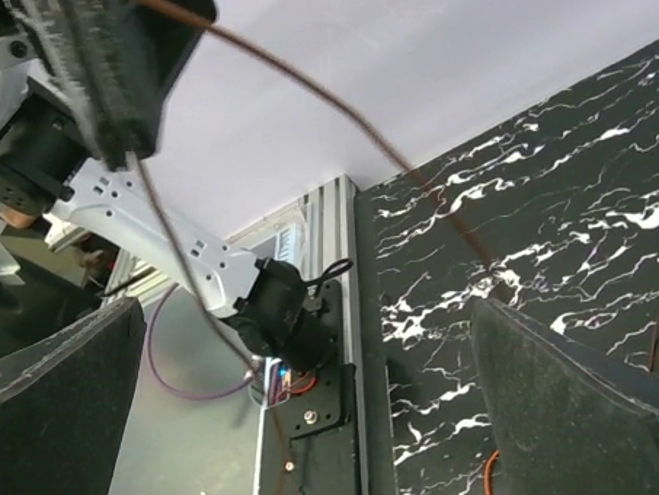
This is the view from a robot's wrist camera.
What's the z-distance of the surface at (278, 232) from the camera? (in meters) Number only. 0.887
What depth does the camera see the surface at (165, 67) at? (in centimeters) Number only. 16.5
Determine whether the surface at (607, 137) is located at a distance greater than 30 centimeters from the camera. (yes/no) Yes.
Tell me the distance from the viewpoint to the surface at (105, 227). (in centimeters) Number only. 50.8
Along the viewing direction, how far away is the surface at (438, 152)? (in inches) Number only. 30.5
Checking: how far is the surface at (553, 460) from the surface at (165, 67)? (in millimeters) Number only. 141
